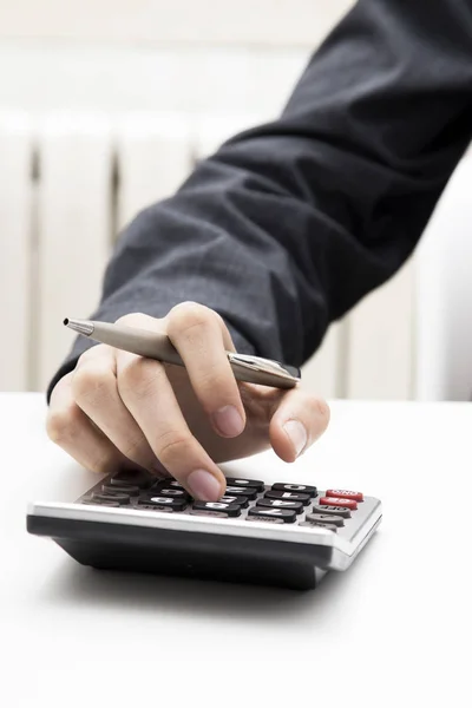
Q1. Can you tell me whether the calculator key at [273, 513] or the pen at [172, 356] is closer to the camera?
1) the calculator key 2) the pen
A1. 1

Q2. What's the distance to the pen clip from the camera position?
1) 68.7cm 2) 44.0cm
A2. 1

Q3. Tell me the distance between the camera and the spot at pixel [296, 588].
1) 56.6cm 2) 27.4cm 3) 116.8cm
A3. 1

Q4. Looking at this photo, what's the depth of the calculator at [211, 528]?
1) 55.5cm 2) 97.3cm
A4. 1

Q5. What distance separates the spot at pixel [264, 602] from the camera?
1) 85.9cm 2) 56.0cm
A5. 2

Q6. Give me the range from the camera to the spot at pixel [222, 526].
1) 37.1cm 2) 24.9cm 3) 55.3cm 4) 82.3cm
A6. 3

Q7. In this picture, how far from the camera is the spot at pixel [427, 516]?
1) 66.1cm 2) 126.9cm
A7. 1

